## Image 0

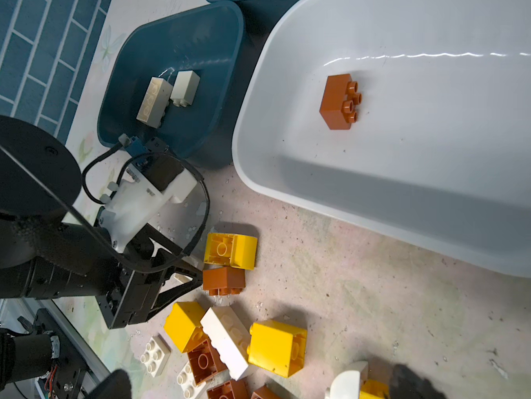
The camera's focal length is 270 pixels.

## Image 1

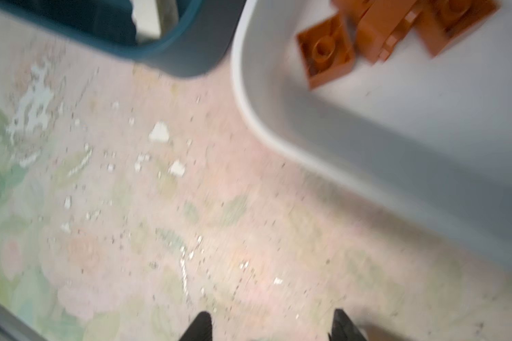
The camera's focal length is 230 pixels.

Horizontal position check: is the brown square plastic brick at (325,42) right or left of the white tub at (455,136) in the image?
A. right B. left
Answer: B
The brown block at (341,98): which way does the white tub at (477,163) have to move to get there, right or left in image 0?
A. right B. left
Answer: B
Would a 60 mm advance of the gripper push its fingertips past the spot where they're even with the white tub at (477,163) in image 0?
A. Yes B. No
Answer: B
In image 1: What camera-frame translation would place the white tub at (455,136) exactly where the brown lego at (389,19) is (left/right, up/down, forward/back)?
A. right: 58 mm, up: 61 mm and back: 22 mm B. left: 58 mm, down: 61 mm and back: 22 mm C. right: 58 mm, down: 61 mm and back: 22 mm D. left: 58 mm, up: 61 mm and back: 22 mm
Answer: D
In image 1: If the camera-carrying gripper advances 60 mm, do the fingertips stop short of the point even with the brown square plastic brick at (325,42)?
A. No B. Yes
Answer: B
